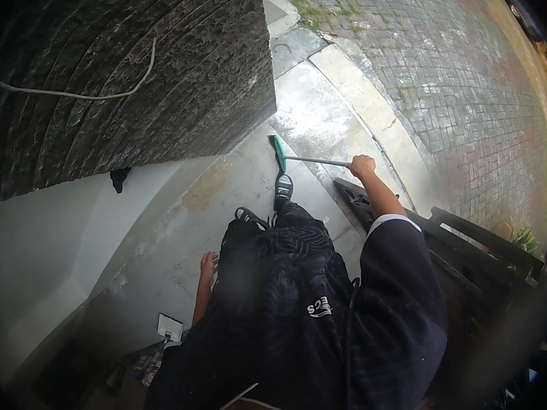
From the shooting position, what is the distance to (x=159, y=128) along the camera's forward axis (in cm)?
38.5

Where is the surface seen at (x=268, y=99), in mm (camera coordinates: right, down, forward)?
(-17, -486, 881)

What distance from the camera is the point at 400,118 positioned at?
4.620 ft

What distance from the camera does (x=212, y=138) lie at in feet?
2.56

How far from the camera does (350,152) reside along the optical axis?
4.563ft

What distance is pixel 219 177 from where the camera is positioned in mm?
1319

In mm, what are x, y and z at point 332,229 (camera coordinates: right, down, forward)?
(419, 173, 1440)

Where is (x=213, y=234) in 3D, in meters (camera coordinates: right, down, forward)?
(-0.411, 0.210, 1.409)

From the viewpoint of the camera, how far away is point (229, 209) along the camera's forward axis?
1.37m

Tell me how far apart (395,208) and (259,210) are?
1082mm

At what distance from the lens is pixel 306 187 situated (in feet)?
4.54

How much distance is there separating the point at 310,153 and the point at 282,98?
1.400ft

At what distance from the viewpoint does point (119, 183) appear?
71.1 cm

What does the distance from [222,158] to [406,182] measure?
56.90 inches

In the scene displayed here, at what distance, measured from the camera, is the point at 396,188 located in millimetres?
1469
